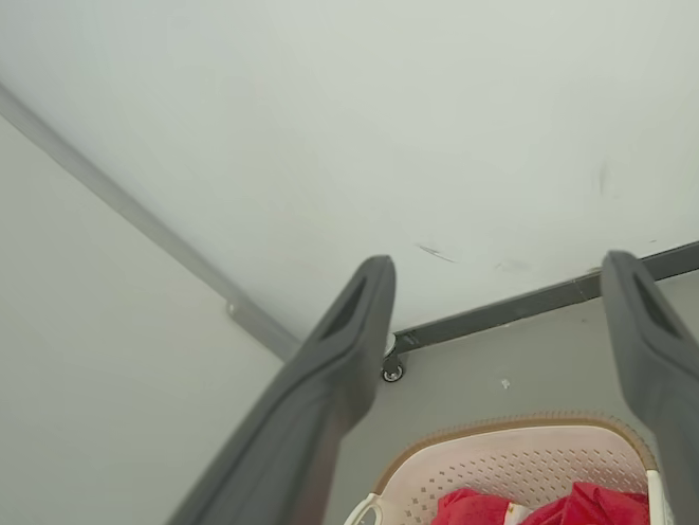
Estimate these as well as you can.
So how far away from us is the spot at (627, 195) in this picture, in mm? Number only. 524
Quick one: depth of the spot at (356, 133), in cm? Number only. 59.0
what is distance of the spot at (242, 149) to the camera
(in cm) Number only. 64.7
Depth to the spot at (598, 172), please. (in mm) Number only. 523
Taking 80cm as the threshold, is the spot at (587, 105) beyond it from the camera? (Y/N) N
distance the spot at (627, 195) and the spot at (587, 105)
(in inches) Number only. 4.3
